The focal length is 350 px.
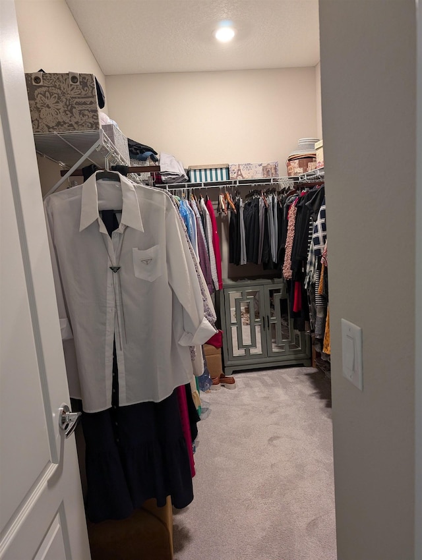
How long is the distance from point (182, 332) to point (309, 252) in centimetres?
146

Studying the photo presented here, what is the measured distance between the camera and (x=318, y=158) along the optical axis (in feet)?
10.3

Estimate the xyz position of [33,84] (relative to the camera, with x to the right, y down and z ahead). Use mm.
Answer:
(-674, -747, 1324)

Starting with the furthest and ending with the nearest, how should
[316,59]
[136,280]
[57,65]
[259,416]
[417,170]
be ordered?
[316,59] > [259,416] > [57,65] > [136,280] > [417,170]

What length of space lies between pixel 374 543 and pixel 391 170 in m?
0.67

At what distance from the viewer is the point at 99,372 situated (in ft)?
4.55

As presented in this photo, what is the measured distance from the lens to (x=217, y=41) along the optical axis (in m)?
3.04

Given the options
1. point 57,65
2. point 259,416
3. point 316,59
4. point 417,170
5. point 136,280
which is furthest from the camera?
point 316,59

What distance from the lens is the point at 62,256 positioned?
1.34 m

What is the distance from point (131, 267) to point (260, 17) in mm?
2499

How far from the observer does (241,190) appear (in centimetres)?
387

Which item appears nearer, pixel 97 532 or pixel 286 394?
pixel 97 532

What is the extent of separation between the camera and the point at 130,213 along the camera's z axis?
136 centimetres

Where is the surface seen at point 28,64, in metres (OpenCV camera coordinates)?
(-0.87, -1.02, 1.65)

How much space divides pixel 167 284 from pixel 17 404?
2.53 feet

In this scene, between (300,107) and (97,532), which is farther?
(300,107)

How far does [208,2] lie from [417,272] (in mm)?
2828

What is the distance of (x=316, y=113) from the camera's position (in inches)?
151

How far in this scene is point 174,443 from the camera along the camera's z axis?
1.44m

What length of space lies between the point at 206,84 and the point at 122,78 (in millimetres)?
877

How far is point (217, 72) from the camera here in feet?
12.1

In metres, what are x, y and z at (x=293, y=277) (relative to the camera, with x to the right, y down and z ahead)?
(0.69, -0.02, 2.91)

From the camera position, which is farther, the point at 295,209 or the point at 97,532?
the point at 295,209
